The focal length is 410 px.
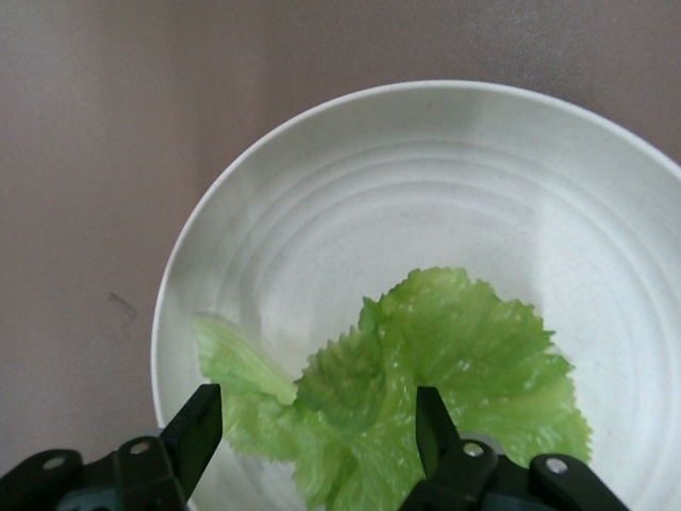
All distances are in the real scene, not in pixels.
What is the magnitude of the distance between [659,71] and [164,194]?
8.47 inches

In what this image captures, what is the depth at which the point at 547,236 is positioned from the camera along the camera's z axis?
15.3 centimetres

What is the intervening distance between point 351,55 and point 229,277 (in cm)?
11.0

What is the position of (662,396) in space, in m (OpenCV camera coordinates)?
(0.111, 0.048, 0.143)

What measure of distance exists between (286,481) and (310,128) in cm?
15.6

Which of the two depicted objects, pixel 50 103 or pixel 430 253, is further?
pixel 50 103

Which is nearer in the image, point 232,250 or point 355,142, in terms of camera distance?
point 355,142

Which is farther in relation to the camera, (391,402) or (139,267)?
(139,267)

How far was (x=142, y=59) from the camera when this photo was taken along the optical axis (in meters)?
0.21

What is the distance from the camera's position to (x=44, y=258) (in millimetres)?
233

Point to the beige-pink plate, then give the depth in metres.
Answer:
(427, 160), 0.157 metres

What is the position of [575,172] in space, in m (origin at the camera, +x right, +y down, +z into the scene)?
(0.078, -0.029, 0.138)

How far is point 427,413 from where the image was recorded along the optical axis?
0.443 feet

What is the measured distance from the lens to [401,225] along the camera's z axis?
168 millimetres

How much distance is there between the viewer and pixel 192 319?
0.600ft

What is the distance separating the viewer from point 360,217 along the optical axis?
0.563 ft

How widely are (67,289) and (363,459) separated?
18.6 centimetres

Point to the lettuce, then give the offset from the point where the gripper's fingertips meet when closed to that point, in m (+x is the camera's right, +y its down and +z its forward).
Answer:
[447, 361], offset (0.049, -0.025, -0.012)

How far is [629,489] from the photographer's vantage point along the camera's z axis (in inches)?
5.84
